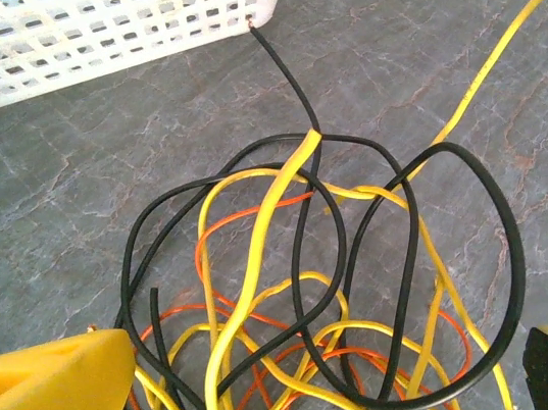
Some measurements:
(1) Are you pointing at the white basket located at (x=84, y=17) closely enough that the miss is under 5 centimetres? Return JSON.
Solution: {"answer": false}
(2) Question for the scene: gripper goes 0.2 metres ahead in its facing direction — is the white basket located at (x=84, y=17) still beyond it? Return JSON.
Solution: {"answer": false}
